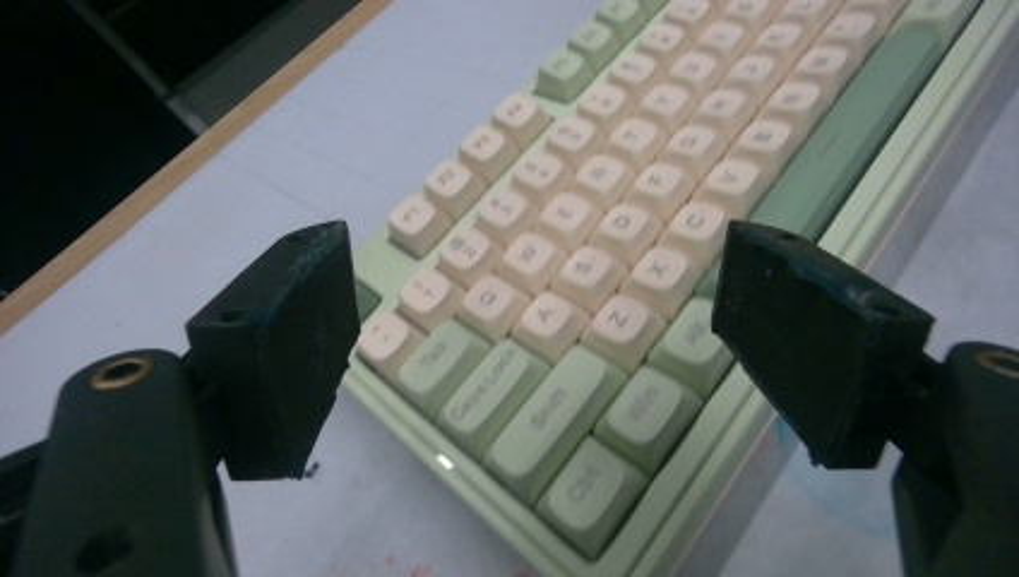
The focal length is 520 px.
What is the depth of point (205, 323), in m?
0.069
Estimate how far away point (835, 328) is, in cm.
7.4
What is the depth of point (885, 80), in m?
0.157
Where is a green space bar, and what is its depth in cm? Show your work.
Location: (811, 188)
Endpoints: (827, 113), (877, 150)
Size in the image = √((877 − 827)² + (150 − 113)²) = 62 px
Physical size ≈ 1.8 cm
Depth = focal length × physical size ÷ size in the image = 520 × 1.8 ÷ 62 = 15.1 cm
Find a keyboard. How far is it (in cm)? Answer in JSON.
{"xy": [765, 111], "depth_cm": 16.7}
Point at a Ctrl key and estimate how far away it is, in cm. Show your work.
Location: (597, 489)
Endpoints: (564, 534), (620, 459)
Size in the image = √((620 − 564)² + (534 − 459)²) = 94 px
Physical size ≈ 2.1 cm
Depth = focal length × physical size ÷ size in the image = 520 × 2.1 ÷ 94 = 11.6 cm
